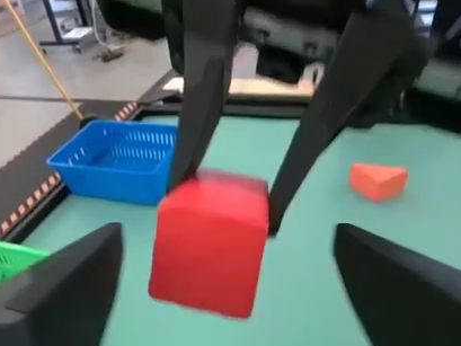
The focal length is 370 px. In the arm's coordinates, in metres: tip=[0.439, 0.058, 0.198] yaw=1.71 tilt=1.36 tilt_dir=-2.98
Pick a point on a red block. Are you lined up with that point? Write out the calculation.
Red block: pixel (211, 234)
Going straight down, the gripper lands at: (231, 262)
Error right in the image ~ -0.005 m
Error up in the image ~ 0.006 m
Image right, in the arm's axes = (cos(yaw), sin(yaw)) = (cos(1.71), sin(1.71)) = (-0.139, 0.990)
Image up, in the arm's axes = (-sin(yaw), cos(yaw)) = (-0.990, -0.139)
Move = error right * image right + error up * image up = -0.005 * (-0.139, 0.990) + 0.006 * (-0.990, -0.139) = (-0.005, -0.006) m
Goal = tip + move = (0.439, 0.058) + (-0.005, -0.006) = (0.434, 0.052) m
Length of the move = sqrt((-0.005)**2 + (-0.006)**2) = 0.008 m
Lined up (within 0.02 m)? 0.008 < 0.02, so yes
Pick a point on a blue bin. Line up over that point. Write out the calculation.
Blue bin: pixel (118, 178)
Going straight down, the gripper lands at: (231, 262)
Error right in the image ~ -0.119 m
Error up in the image ~ 0.284 m
Image right, in the arm's axes = (cos(yaw), sin(yaw)) = (cos(1.71), sin(1.71)) = (-0.139, 0.990)
Image up, in the arm's axes = (-sin(yaw), cos(yaw)) = (-0.990, -0.139)
Move = error right * image right + error up * image up = -0.119 * (-0.139, 0.990) + 0.284 * (-0.990, -0.139) = (-0.265, -0.157) m
Goal = tip + move = (0.439, 0.058) + (-0.265, -0.157) = (0.174, -0.099) m
Length of the move = sqrt((-0.265)**2 + (-0.157)**2) = 0.308 m
Lined up already (within 0.02 m)? 0.308 >= 0.02, so no
